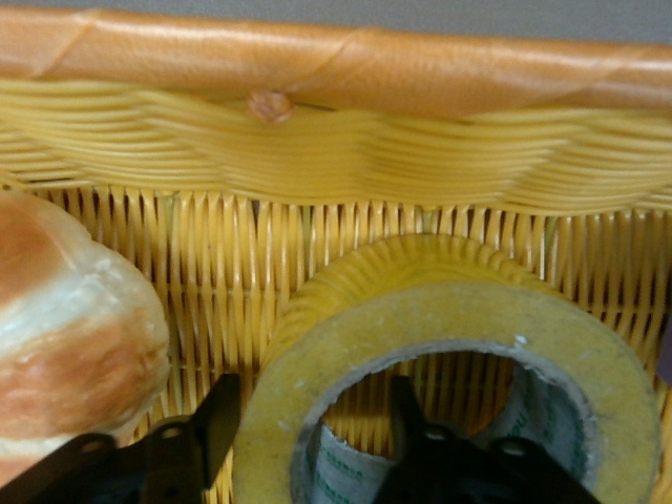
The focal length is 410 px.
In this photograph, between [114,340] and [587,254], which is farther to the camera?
[587,254]

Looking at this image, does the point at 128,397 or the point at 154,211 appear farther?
the point at 154,211

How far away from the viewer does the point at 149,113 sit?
0.284ft

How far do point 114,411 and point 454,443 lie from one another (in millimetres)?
93

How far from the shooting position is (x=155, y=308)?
12.1cm

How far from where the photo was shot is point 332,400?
102 mm

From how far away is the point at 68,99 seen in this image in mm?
82

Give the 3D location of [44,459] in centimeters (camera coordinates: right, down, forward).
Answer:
(-7.3, 5.0, 10.0)

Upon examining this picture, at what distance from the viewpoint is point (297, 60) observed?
70 mm

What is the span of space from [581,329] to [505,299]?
20 mm

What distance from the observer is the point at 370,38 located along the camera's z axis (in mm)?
67

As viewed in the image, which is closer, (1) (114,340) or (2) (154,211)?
(1) (114,340)

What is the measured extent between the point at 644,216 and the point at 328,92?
0.406ft

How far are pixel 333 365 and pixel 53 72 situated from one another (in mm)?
82

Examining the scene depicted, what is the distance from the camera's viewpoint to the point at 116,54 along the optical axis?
0.070 metres

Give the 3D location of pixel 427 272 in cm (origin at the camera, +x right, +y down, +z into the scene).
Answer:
(2.2, 0.4, 10.3)

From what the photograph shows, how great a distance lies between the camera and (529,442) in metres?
0.107

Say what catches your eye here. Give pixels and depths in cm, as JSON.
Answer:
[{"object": "tape", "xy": [450, 327], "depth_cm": 9.4}, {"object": "croissant", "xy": [75, 335], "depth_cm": 10.1}]
